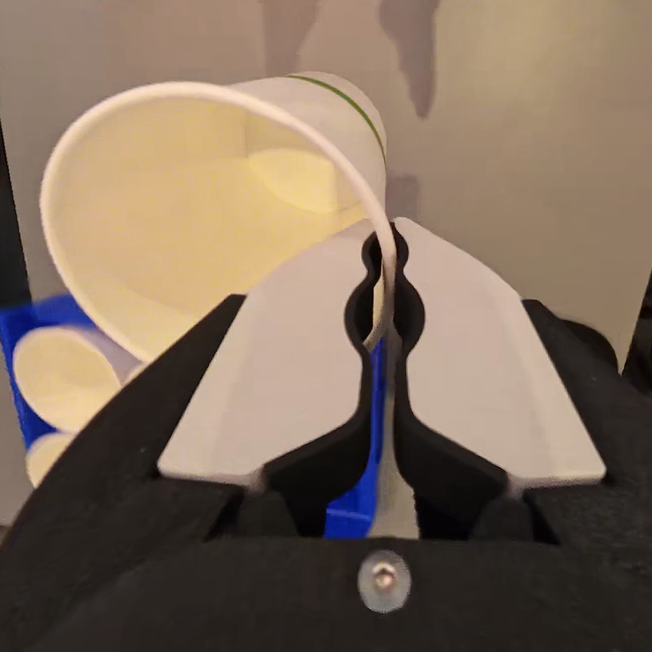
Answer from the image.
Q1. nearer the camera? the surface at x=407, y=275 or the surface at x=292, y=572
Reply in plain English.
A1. That would be the surface at x=292, y=572.

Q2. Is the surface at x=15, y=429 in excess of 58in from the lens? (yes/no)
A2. No

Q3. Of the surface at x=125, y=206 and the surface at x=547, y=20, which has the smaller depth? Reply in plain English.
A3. That's the surface at x=125, y=206.

